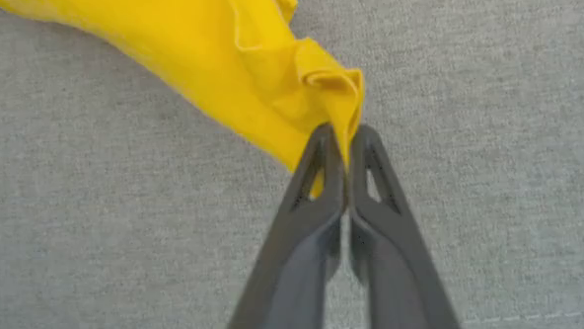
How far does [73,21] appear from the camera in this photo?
16.3 centimetres

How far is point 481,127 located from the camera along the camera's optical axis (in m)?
0.154

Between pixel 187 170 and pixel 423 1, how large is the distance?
0.103 m

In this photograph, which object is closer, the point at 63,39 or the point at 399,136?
the point at 399,136

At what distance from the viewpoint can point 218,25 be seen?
0.142 metres

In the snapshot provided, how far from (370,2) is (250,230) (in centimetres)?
9.0

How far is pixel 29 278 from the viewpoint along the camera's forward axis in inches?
7.76

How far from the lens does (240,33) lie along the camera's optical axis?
13.0cm

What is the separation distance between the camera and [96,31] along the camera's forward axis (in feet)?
0.522

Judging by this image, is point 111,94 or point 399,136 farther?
point 111,94

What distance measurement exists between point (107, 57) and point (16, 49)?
1.76 inches

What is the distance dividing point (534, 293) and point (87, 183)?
15.9 centimetres

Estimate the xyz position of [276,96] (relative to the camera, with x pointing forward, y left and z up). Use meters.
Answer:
(0.129, 0.004, 0.018)

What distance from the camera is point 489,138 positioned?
0.153 metres

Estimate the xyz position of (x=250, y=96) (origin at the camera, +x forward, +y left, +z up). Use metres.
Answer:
(0.136, 0.011, 0.019)

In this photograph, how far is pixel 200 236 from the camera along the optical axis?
0.178 m

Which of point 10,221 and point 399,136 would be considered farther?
point 10,221

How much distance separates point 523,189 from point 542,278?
2.6 centimetres

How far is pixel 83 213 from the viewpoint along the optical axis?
192mm

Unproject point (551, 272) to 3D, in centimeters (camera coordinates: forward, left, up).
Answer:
(14.6, -7.8, -3.2)
